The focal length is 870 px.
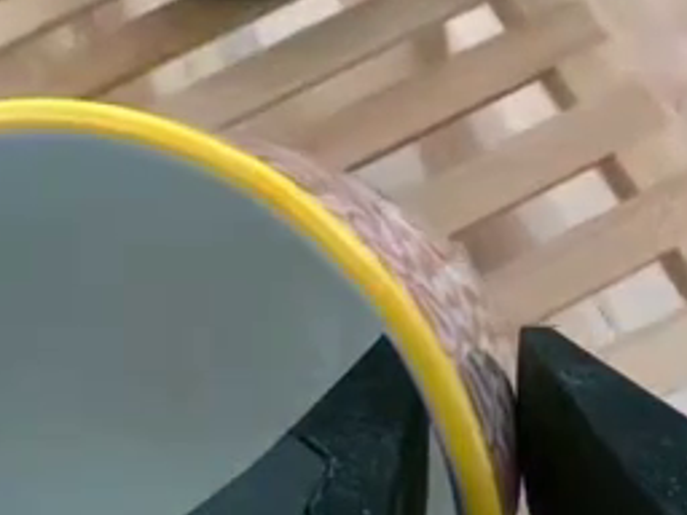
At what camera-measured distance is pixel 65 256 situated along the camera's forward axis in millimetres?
114

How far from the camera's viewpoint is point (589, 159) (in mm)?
204

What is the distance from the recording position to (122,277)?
11.6cm

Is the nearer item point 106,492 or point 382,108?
point 106,492

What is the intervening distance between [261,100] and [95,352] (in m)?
0.112

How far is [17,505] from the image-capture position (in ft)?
0.412

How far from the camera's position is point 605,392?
0.083 metres

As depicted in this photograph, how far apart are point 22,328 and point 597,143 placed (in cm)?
13.9

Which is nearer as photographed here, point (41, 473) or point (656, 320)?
point (41, 473)

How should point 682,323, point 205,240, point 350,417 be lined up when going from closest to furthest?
point 350,417
point 205,240
point 682,323

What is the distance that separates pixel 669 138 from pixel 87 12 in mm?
158

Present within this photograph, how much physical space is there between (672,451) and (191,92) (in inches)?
6.97

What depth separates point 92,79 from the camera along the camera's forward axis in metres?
0.233

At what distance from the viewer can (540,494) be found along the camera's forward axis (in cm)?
9.2

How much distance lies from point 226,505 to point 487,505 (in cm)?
2.9

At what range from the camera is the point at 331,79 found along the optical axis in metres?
0.221

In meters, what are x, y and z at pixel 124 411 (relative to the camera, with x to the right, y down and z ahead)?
(-0.031, 0.022, 0.127)

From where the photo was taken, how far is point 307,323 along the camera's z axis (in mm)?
114

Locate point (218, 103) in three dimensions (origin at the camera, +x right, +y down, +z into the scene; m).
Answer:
(-0.032, -0.040, 0.223)

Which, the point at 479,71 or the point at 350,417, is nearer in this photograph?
the point at 350,417

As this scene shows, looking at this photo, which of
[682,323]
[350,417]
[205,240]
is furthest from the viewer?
[682,323]

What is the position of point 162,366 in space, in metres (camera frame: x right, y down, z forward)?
(-0.025, 0.015, 0.124)

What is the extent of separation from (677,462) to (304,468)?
0.030 meters
